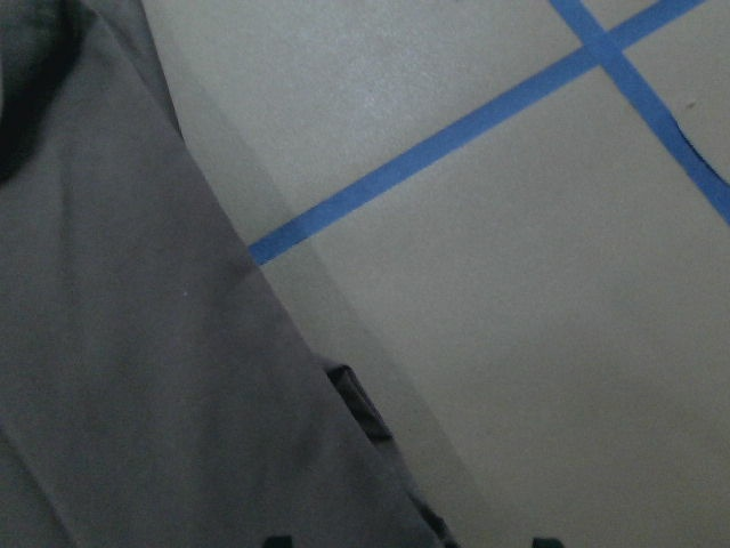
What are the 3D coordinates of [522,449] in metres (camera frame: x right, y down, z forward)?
(0.054, 0.061, 0.181)

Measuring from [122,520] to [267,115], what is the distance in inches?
6.52

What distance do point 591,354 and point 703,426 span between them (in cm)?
4.1

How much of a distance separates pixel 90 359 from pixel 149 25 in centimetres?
15.1

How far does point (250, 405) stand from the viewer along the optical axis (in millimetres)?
195

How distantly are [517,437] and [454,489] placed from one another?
2.8 cm

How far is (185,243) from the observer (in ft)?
0.687

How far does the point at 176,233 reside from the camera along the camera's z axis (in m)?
0.211

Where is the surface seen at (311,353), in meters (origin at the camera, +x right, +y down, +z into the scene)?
(-0.020, 0.030, 0.197)

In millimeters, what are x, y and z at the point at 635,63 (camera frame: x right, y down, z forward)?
(104, -81, 203)

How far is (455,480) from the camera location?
0.182 m

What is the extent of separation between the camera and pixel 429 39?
218 mm

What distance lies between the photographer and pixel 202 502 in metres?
0.189

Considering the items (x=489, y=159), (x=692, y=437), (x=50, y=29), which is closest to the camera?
(x=692, y=437)

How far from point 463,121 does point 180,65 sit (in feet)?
0.418

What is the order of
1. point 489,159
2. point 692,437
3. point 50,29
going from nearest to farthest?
point 692,437 < point 489,159 < point 50,29

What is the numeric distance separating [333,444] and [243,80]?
0.509 feet

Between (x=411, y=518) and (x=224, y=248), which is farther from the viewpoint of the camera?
(x=224, y=248)

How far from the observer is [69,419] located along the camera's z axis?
20.1 centimetres

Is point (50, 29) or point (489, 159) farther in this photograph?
point (50, 29)

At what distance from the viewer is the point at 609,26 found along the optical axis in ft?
0.682

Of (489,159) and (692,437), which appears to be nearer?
(692,437)

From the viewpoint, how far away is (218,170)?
22.0cm
